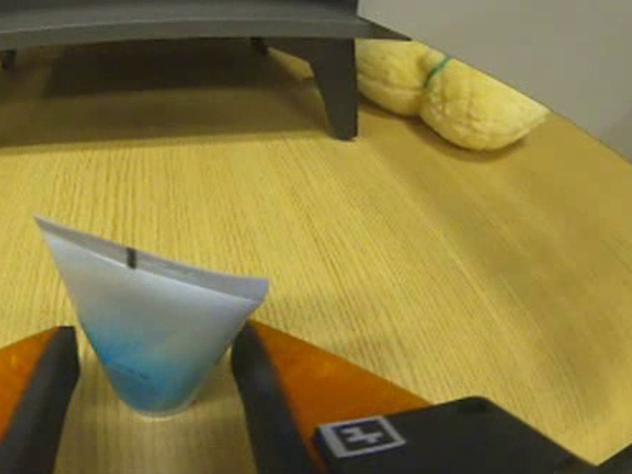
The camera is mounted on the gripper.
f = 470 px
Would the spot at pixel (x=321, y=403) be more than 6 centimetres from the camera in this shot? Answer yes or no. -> Yes
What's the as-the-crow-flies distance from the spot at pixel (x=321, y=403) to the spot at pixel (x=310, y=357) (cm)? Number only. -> 2.2
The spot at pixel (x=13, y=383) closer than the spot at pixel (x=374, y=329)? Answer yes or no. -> Yes
